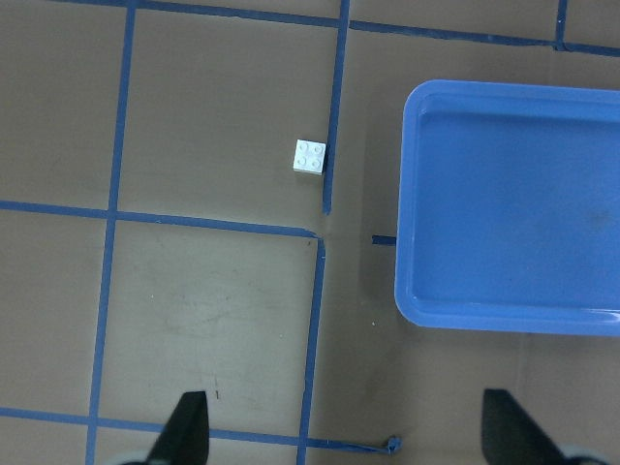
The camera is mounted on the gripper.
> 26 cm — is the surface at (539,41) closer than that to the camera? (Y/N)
N
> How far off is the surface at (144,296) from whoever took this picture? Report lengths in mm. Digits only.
512
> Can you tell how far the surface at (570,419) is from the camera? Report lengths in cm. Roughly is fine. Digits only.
51
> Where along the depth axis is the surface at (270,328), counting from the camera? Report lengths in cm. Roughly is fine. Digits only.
51
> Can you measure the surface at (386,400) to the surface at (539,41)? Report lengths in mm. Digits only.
446
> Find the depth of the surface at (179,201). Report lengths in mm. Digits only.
512
